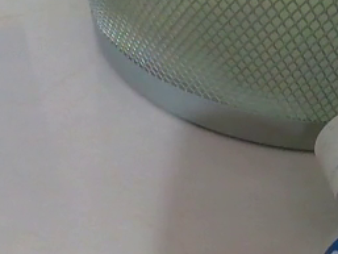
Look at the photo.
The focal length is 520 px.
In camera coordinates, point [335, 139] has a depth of 6.1 inches.
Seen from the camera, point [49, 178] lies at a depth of 7.8 inches.
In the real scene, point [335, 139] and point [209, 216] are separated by 2.1 inches, point to point.
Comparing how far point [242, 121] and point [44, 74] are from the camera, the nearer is point [242, 121].
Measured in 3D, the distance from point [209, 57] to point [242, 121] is 1.2 inches.
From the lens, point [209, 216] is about 7.4 inches away.
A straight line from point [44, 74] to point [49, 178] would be 2.5 inches long.
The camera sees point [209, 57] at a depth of 7.7 inches.
